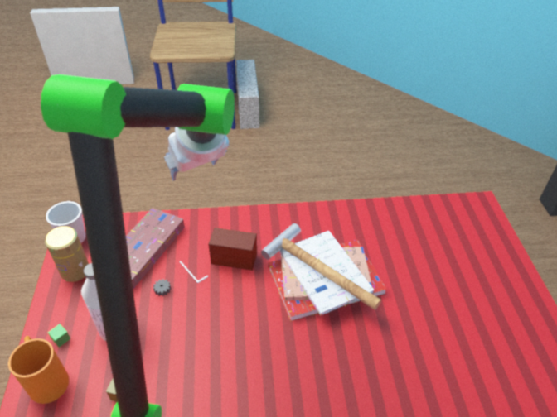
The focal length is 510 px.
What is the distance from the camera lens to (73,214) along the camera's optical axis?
1.25 meters

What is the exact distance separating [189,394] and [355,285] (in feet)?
1.32

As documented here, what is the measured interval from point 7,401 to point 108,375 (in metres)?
0.19

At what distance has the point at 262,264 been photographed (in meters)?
1.21

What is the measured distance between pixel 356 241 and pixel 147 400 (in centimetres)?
63.6

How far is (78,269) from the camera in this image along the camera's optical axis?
114.7 cm

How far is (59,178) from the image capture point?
2.66m

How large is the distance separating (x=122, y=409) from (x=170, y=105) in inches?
18.43

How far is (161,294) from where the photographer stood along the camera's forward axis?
3.751 ft

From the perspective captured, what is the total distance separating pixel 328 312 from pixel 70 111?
0.76 m

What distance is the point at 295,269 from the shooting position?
1.15m

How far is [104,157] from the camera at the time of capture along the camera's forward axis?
1.802 feet

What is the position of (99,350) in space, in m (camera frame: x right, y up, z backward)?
(-0.365, -0.290, -1.049)

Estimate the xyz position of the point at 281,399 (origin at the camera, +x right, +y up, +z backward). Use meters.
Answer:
(0.006, -0.365, -0.979)

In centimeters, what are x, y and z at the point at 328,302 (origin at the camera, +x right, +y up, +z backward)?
(10.6, -19.9, -108.5)

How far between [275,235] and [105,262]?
2.262 ft

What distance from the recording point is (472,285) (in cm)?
117.4

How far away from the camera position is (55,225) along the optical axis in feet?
3.86
